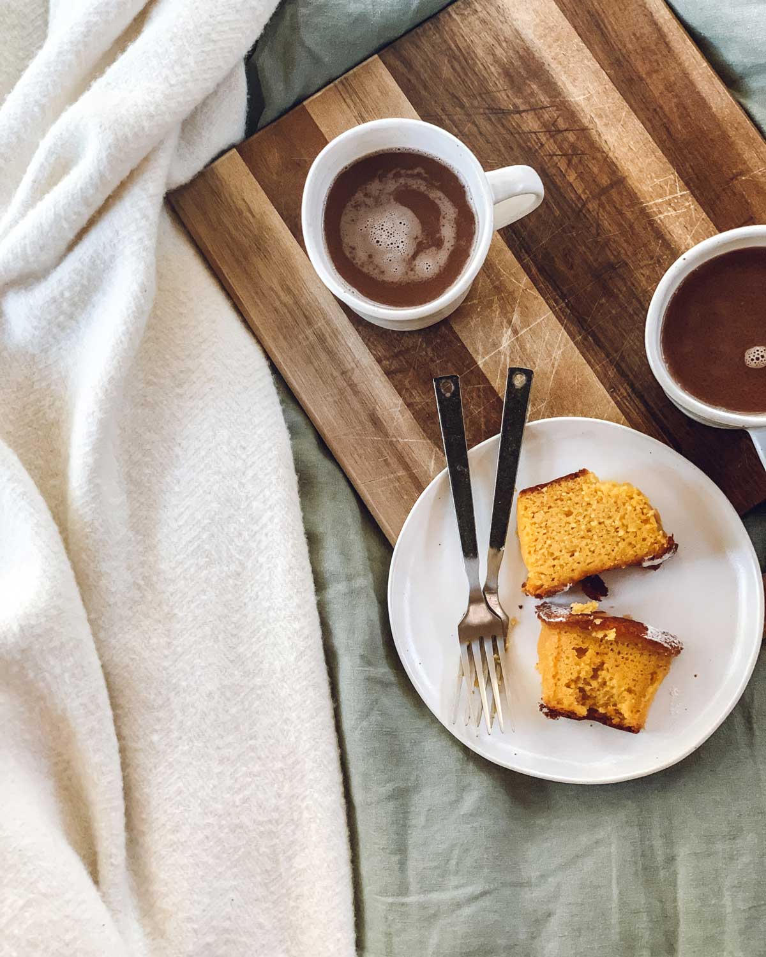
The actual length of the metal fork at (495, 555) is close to 19 centimetres.
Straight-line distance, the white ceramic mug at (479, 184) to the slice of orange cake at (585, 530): 18 centimetres.
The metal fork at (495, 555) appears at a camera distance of 66 centimetres.
